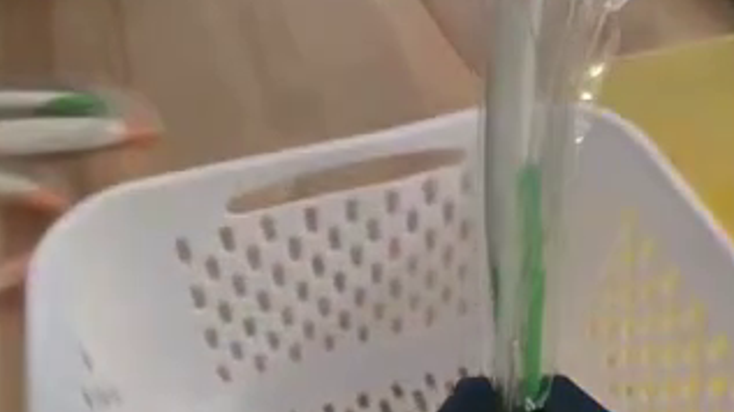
Is it the case that the spot at <96, 359> lies farther from the camera than the spot at <454, 160>? (yes/no)
No
Is it the case that the spot at <716, 33> lies farther from the camera than the spot at <705, 385>? (yes/no)
Yes
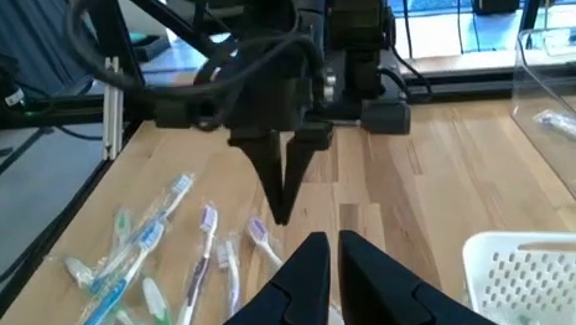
Is it the case that the spot at <29, 154> lies farther from the camera than the spot at <209, 165>? (yes/no)
Yes
Is it the case that the spot at <291, 180> lies farther from the camera than the spot at <6, 44>? (yes/no)
No
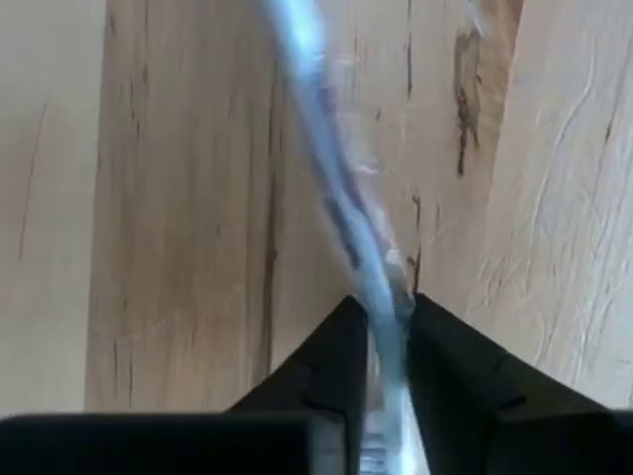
Is it the case that the spot at <269, 268> lies farther from the camera than the spot at <321, 392>? (yes/no)
Yes
